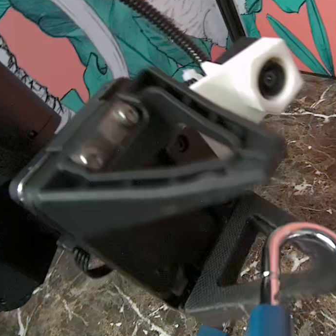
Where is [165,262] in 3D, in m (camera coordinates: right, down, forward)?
(0.000, 0.040, 0.153)

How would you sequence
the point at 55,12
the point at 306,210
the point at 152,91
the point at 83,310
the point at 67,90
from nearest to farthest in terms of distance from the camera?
the point at 152,91 < the point at 306,210 < the point at 83,310 < the point at 55,12 < the point at 67,90

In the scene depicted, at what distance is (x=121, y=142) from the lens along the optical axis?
130 mm

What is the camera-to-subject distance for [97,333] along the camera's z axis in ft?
1.585

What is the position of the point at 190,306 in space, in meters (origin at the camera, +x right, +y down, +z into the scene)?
(0.011, 0.059, 0.153)

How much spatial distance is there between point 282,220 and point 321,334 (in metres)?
0.235

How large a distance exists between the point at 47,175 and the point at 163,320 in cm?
36.3

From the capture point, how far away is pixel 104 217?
114 mm

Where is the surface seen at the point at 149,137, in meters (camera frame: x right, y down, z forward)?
(-0.005, -0.010, 0.134)

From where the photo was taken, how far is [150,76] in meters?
0.138

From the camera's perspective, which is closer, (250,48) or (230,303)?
(230,303)

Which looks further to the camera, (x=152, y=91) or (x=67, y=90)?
(x=67, y=90)

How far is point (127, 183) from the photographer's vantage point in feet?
0.356

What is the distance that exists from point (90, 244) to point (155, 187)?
0.046 meters

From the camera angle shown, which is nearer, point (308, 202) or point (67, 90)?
point (308, 202)

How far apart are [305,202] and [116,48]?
1.646ft

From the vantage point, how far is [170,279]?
0.504 feet

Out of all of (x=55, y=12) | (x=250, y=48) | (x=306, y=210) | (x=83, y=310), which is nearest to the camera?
(x=250, y=48)

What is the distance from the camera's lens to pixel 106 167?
12.5cm

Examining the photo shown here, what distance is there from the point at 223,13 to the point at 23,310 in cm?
69.6

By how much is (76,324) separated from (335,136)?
1.533ft

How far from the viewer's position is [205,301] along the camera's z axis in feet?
0.484

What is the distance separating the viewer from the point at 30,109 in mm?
201
